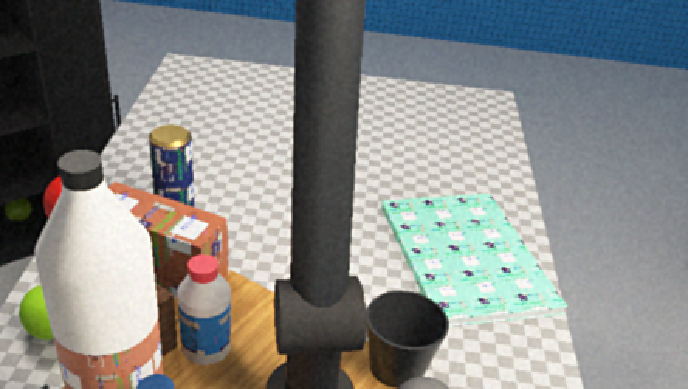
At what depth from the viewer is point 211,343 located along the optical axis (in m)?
0.741

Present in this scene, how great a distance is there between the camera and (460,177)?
1.119 meters

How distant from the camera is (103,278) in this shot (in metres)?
0.516

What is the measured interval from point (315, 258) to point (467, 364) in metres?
0.293

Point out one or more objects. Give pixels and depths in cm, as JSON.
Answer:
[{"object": "cup", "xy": [406, 329], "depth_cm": 79.2}, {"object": "book", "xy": [470, 259], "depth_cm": 93.2}]

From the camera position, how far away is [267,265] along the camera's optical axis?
2.963 ft

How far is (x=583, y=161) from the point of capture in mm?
2673

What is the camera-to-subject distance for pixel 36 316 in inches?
28.68

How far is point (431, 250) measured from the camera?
3.085 ft

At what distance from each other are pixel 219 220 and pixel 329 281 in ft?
0.858

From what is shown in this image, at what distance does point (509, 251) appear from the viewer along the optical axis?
0.954m

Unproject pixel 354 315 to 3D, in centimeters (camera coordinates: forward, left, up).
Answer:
(61.6, -0.9, -10.6)

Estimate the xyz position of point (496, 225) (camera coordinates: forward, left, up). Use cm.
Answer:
(100.0, -21.1, -4.4)
